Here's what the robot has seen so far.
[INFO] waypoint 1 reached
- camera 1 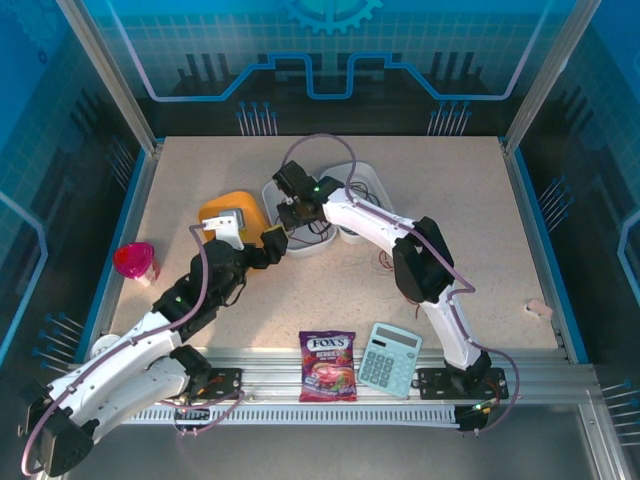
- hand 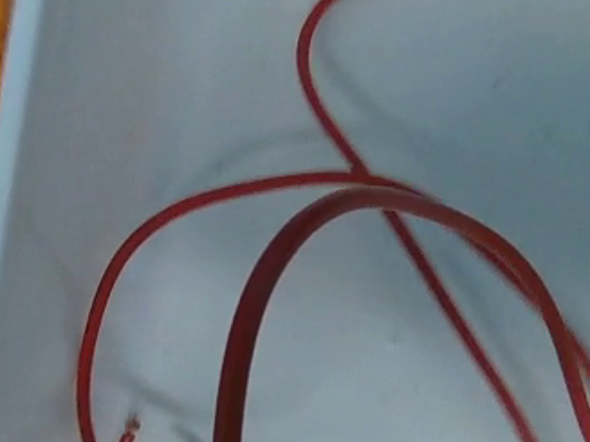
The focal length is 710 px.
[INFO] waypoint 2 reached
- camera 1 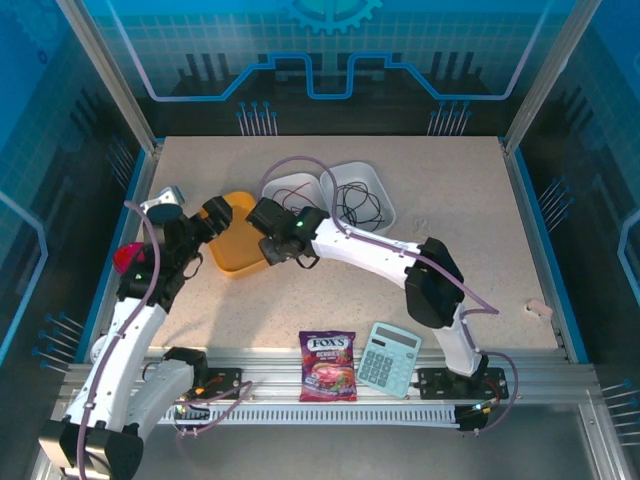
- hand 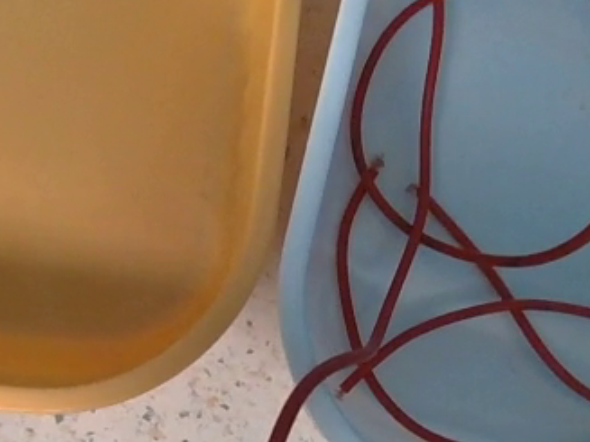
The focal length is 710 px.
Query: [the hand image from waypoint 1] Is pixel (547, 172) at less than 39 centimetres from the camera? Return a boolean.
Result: true
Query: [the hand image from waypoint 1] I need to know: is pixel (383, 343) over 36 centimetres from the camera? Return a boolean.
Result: false
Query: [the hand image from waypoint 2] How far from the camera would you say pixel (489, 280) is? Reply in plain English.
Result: The camera's distance to pixel (489, 280) comes out to 21.8 centimetres.
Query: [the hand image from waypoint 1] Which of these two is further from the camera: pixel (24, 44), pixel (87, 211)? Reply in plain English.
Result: Between pixel (24, 44) and pixel (87, 211), the object deeper in the scene is pixel (87, 211).
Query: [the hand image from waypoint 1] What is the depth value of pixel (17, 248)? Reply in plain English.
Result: The camera sees pixel (17, 248) at a depth of 12.6 centimetres.
